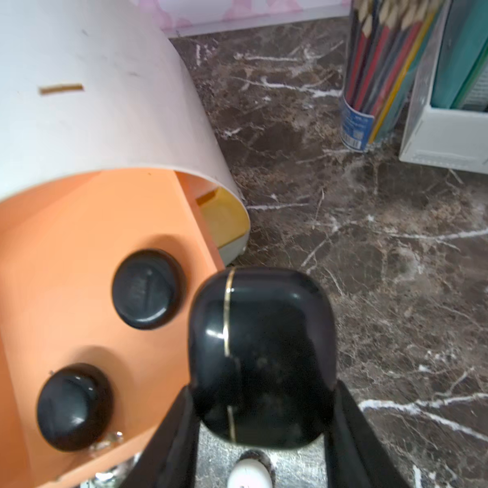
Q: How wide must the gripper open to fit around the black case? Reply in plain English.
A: 4.1 centimetres or so.
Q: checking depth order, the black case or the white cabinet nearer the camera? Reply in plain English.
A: The black case is nearer.
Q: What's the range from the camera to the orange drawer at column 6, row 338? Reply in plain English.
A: Somewhere near 20.9 centimetres.
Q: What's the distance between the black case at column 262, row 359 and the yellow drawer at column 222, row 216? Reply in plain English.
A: About 15.9 centimetres apart.
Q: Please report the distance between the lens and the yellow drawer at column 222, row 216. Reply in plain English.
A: The depth is 22.2 centimetres.
